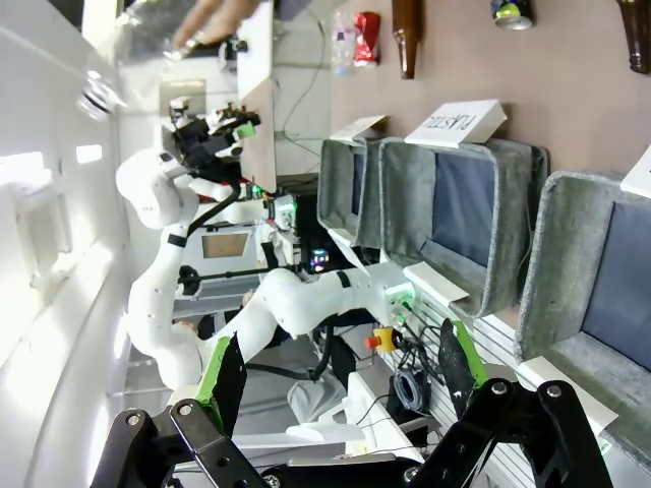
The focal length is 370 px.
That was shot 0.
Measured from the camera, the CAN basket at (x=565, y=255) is 35.7 cm away.
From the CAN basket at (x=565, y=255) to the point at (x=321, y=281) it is 67.7 cm.
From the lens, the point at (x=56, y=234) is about 253.6 cm away.
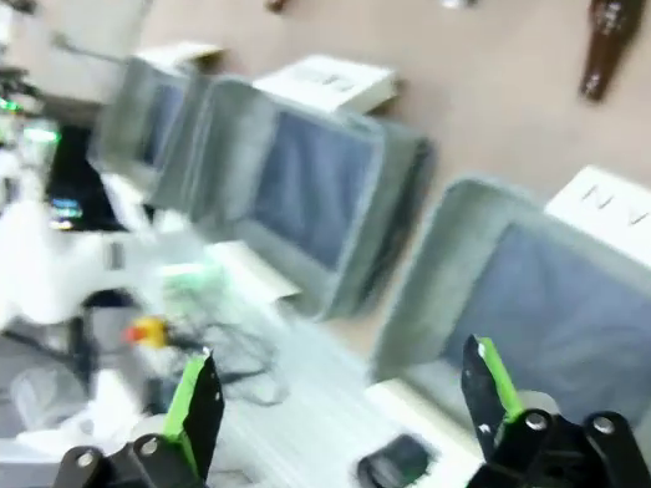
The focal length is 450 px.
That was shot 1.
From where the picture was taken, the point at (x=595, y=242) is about 35.6 cm away.
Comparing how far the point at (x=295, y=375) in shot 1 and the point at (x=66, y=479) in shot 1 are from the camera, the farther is the point at (x=295, y=375) in shot 1.
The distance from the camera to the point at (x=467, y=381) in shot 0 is 10.8 cm.
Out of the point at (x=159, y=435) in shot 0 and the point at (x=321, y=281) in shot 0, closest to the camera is the point at (x=159, y=435) in shot 0.
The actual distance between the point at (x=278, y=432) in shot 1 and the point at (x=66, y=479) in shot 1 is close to 81.2 cm.
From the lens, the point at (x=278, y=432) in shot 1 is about 82.9 cm away.
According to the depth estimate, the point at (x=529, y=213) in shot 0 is 41.1 cm from the camera.
